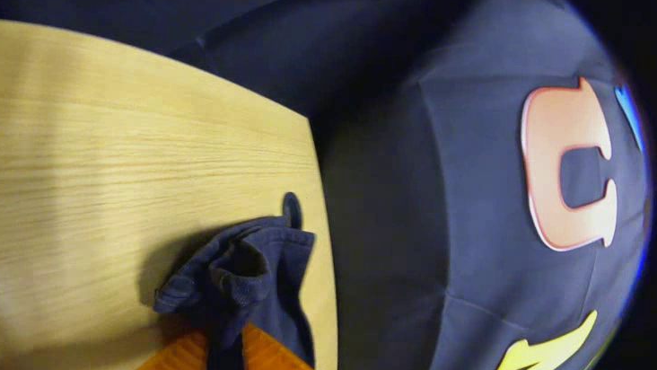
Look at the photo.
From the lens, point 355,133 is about 41.3 centimeters away.
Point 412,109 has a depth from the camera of 38.1 centimeters.
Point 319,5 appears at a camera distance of 38.7 centimeters.
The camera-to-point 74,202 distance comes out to 8.9 centimeters.
